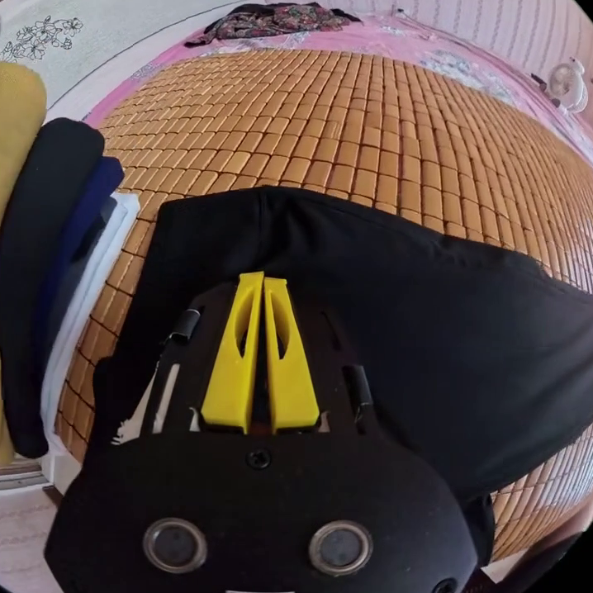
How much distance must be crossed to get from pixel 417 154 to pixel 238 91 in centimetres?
34.2

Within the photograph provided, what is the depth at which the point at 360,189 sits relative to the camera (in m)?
0.228

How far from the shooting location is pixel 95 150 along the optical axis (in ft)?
0.366

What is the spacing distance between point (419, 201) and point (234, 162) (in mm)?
223

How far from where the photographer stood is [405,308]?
0.617 ft

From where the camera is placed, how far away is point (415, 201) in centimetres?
22.2

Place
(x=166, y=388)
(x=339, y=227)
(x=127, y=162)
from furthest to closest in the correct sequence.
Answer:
1. (x=127, y=162)
2. (x=339, y=227)
3. (x=166, y=388)

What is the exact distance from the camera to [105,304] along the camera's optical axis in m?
0.201

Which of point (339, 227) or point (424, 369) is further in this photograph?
point (339, 227)

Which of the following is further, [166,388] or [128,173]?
[128,173]

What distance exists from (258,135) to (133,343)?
299 mm

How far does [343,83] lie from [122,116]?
506mm

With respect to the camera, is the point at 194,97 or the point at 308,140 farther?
the point at 194,97

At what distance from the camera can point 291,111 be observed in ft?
0.919

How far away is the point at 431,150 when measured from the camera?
246 mm

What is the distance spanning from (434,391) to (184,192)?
1.075ft

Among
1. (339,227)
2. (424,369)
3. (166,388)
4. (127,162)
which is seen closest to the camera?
(166,388)

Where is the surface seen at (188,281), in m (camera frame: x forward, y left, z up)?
(0.209, 0.104, 0.014)

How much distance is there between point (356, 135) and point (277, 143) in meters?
0.107

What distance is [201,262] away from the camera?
21.4 cm

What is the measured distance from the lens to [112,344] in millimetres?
188

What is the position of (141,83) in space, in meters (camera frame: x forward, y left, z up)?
(0.394, 0.443, 0.631)

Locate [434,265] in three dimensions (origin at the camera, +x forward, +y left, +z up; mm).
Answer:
(197, -130, 26)
